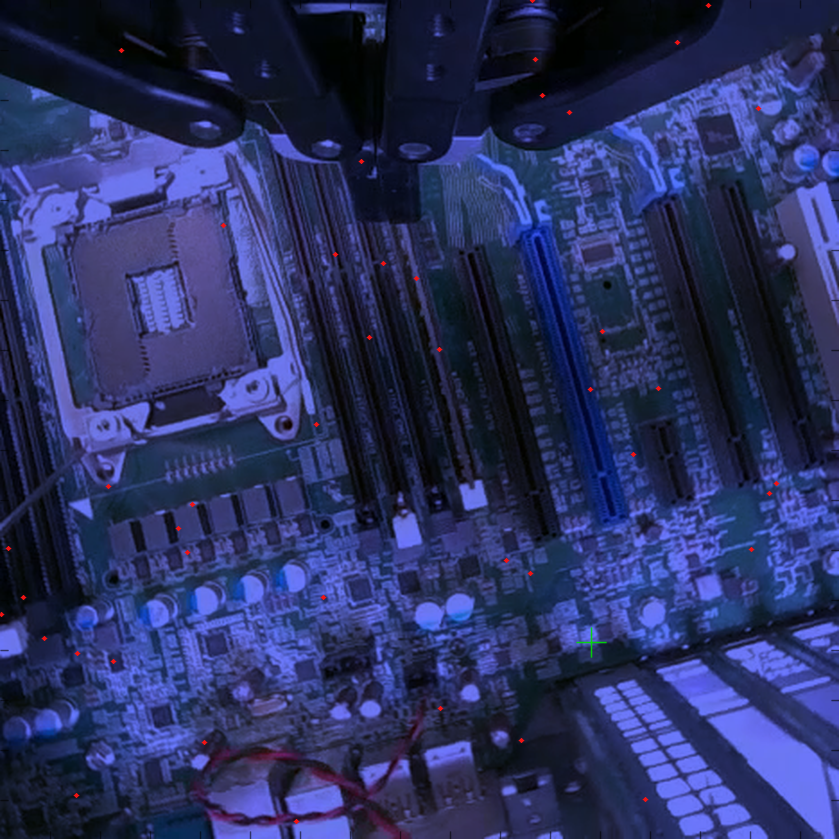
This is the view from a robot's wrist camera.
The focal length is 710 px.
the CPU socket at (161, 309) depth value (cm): 21.8
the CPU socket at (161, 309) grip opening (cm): 7.7
